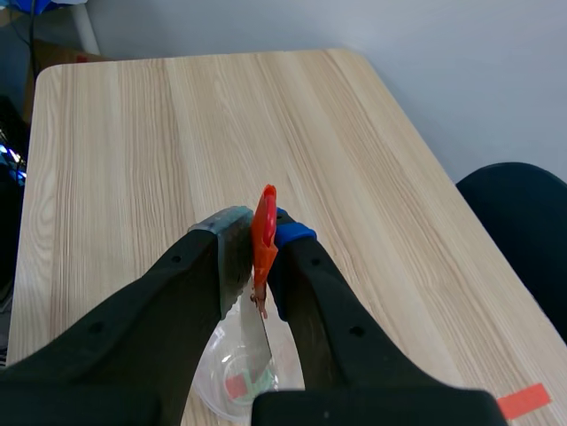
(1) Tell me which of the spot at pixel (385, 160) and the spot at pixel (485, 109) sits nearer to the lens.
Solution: the spot at pixel (385, 160)
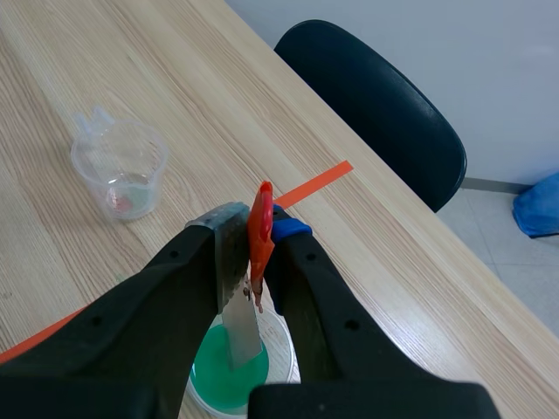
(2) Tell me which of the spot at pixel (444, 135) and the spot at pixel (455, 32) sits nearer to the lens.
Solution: the spot at pixel (444, 135)
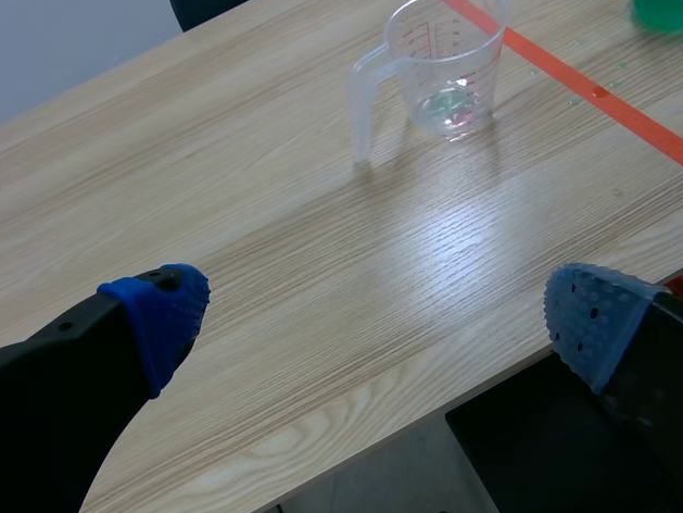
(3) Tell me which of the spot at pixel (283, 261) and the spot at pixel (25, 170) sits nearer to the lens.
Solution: the spot at pixel (283, 261)
